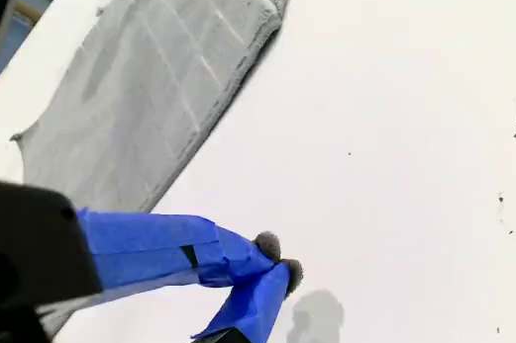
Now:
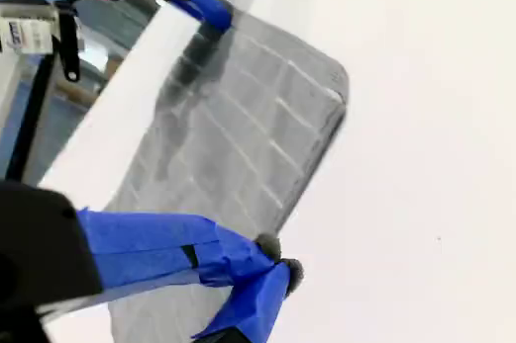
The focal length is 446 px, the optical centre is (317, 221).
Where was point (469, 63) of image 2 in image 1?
out of view
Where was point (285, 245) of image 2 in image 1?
[197, 172]
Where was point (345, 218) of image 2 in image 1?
[259, 144]
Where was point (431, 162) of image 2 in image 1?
[355, 81]
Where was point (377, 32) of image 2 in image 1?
out of view
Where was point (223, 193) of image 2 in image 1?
[144, 112]
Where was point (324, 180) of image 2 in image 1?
[246, 101]
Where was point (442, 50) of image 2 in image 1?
out of view
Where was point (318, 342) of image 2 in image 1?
hidden
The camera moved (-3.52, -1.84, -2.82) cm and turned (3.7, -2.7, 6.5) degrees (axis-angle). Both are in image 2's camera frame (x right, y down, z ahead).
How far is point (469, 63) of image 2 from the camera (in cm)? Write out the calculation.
Match in image 1: out of view, so can't triangulate
Estimated depth ≈ 20.8 cm
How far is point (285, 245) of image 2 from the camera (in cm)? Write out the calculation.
Match in image 1: (197, 172)
Lens distortion: small
Without the rotation = (197, 172) rotated by (-3.7, 2.7, -6.5) degrees = (217, 214)
Shift in x = 217 − 285 = -68 px
Pixels from centre = 217 − 317 = -100 px
Depth = (focal length × move right − pixels from centre × move ahead) / shift = (446 × (-3.52) − (-100) × (-2.82)) / (-68) = (-1569.92 − 282) / (-68) = -1851.92 / (-68) = 27.2 cm
